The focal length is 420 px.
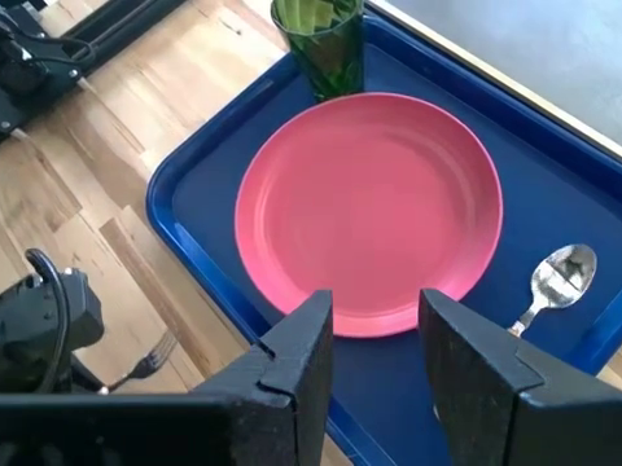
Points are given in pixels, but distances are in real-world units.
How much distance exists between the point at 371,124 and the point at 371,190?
0.253 ft

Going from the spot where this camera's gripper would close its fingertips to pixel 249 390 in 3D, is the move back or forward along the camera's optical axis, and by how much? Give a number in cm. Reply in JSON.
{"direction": "back", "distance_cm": 4.9}

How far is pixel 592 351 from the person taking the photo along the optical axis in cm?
32.2

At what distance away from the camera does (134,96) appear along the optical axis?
57.2 cm

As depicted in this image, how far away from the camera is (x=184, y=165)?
49.6cm

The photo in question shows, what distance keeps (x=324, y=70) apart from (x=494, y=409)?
1.373 feet

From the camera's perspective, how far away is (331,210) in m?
0.43

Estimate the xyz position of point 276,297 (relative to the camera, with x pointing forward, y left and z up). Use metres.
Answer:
(0.382, 0.030, -0.058)

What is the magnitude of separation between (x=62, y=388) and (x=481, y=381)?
1.079ft

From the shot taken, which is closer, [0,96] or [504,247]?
[504,247]

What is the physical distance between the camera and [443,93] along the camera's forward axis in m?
0.46

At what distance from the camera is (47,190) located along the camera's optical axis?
542 mm

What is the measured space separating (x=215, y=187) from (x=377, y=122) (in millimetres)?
195

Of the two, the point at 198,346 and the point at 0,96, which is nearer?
the point at 198,346

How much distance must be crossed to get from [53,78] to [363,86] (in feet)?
1.36

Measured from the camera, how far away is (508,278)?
37.4 centimetres

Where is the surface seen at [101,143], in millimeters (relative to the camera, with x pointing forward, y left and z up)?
(553, 265, 115)

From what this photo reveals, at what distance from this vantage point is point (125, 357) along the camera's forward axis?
43.4cm

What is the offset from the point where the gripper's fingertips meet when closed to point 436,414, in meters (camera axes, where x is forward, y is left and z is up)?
(0.239, -0.087, -0.135)

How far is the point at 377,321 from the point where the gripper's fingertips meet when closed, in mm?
269

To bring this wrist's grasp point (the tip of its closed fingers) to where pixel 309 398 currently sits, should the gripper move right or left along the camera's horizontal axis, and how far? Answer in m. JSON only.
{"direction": "left", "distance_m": 0.019}

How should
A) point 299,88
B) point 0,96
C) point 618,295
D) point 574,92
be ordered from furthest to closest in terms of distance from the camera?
1. point 574,92
2. point 0,96
3. point 299,88
4. point 618,295

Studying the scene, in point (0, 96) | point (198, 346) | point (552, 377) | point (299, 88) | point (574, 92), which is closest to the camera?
point (552, 377)

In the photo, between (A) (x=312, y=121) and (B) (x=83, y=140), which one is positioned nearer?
(A) (x=312, y=121)

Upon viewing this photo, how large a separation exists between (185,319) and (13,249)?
24.9 cm

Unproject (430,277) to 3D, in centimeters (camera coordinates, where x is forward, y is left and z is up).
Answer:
(38.1, -11.1, -4.1)

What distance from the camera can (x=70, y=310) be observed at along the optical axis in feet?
1.00
